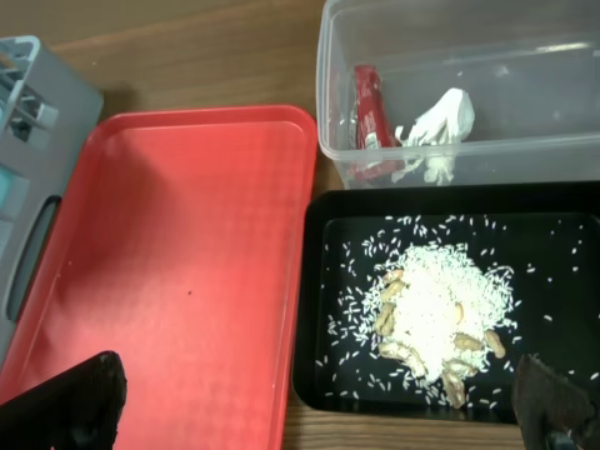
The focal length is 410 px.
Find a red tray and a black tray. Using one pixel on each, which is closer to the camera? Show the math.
Red tray: at (165, 286), depth: about 41.3 cm
Black tray: at (545, 216), depth: about 36.3 cm
Compare the depths: 36.3 < 41.3
Closer to the camera: black tray
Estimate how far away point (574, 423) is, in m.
0.073
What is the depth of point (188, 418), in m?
0.359
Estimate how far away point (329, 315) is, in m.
0.369
